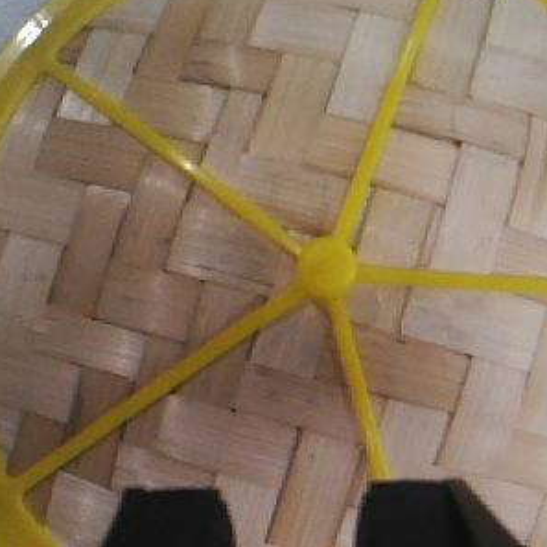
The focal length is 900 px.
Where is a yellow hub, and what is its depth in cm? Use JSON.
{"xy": [326, 267], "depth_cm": 21.9}
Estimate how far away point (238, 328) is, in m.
0.222
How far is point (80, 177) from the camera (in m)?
0.236
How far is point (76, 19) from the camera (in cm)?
24.9
